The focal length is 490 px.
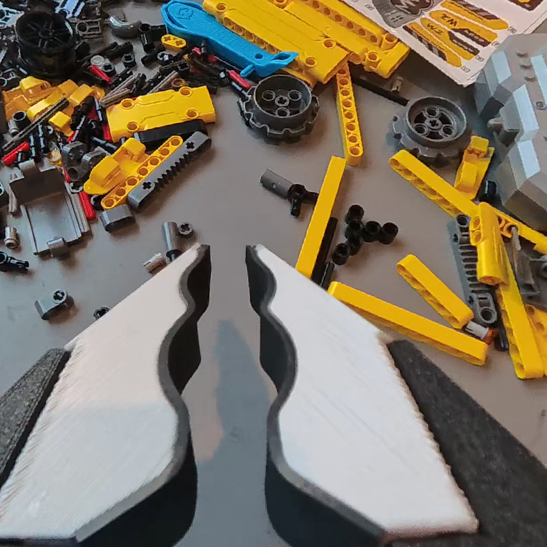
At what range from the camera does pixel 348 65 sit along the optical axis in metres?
0.295

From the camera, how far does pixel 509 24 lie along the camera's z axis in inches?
12.35

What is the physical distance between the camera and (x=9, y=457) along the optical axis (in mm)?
68

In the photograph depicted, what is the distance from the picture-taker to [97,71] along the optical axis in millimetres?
277

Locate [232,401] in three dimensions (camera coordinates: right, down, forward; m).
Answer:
(-0.019, 0.054, 0.202)

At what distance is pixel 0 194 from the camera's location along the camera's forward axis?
9.12 inches

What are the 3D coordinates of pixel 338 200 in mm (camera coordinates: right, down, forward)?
(31, -36, 252)

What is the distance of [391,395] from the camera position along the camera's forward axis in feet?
0.281

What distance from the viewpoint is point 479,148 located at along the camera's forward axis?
26.3cm

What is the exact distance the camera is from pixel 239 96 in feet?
0.914

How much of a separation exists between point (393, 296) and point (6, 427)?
0.184 metres

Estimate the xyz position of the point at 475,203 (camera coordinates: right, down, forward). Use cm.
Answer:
(9.9, -3.4, 25.5)

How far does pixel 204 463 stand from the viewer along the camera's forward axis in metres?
0.190
